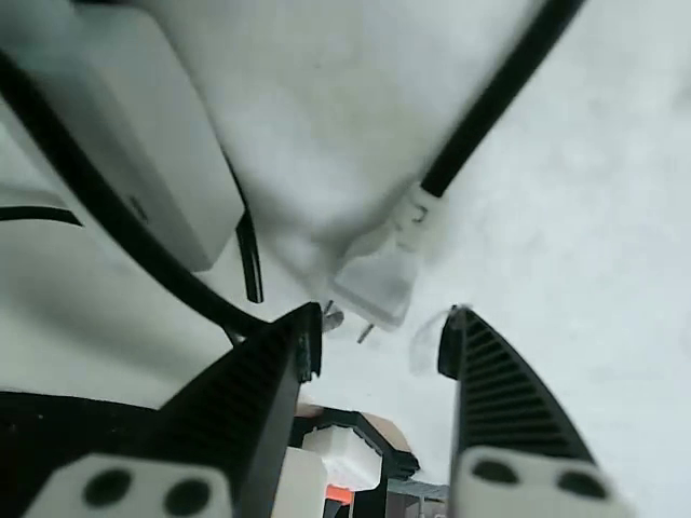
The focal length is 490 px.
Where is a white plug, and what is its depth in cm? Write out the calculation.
Position in the image: (373, 283)
Opposite edges: (348, 250), (417, 271)
Size in the image = sqrt((417 - 348)^2 + (271 - 250)^2) = 72 px
True size: about 1.8 cm
Depth = focal length * true size / size in the image = 490 * 1.8 / 72 = 12.2 cm
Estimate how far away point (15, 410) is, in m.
0.253
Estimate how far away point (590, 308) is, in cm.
13.0
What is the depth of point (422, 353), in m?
0.165
